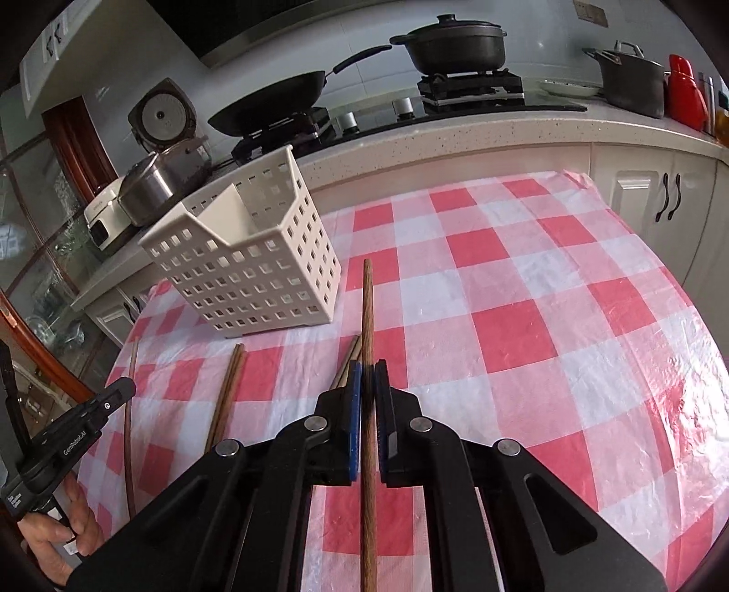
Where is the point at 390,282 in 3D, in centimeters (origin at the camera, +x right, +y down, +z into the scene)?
(2.3, -1.9, 27.4)

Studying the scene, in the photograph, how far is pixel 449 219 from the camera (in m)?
0.322

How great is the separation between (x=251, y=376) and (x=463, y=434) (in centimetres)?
19.0

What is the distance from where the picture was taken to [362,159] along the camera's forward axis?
1.148ft

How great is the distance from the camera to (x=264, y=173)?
0.232m

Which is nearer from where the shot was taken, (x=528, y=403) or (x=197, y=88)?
(x=528, y=403)

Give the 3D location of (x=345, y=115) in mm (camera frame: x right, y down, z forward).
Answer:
(-35, -314, 400)

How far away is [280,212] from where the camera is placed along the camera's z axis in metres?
0.258

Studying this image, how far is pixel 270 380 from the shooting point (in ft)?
0.760

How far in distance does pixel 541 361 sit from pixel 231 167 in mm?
897

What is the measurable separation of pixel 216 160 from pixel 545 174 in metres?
1.073

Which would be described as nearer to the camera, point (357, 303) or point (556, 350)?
point (556, 350)

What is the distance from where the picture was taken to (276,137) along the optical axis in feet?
1.739

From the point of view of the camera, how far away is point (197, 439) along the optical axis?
0.205 metres

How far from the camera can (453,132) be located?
315 millimetres

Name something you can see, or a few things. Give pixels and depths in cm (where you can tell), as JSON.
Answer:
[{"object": "red bottle", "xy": [685, 91]}, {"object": "lidded black pot", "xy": [456, 43]}, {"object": "cream perforated basket", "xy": [255, 264], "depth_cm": 20.9}]

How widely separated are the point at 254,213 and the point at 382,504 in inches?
10.79

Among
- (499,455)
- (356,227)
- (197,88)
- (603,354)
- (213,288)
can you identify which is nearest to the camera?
(499,455)
